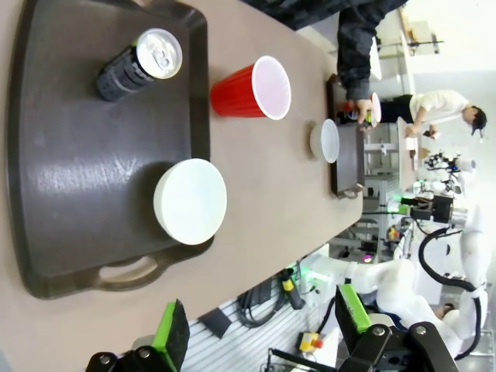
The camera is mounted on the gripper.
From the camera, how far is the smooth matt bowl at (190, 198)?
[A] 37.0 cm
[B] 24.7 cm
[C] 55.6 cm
[A] 37.0 cm

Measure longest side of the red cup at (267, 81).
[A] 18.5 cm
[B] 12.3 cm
[B] 12.3 cm

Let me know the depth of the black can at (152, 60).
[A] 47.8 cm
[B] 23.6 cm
[B] 23.6 cm

